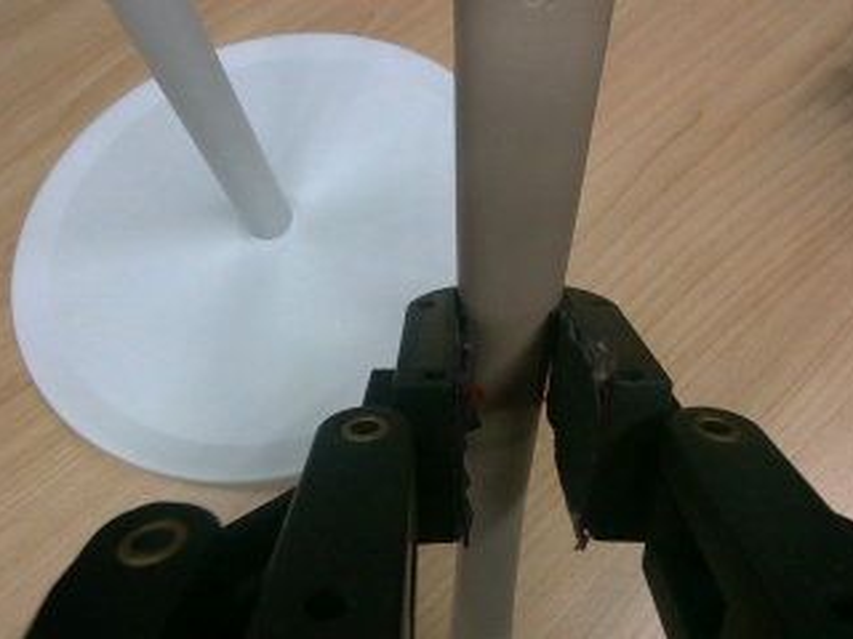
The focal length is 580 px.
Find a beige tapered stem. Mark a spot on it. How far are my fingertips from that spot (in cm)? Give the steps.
Where the fingertips would meet: at (506, 353), depth ≈ 11.2 cm
Beige tapered stem: at (177, 35), depth ≈ 15.2 cm
Ahead = object depth - fingertip depth = 15.2 - 11.2 = 4.0 cm
Right of the fingertips ≈ -8.3 cm
Down from the fingertips ≈ -8.2 cm
Total distance = sqrt(ahead^2 + right^2 + down^2) = sqrt(4.0^2 + (-8.3)^2 + (-8.2)^2) = 12.3 cm
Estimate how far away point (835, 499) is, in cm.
18.8
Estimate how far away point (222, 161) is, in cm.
19.4
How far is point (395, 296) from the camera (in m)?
0.217
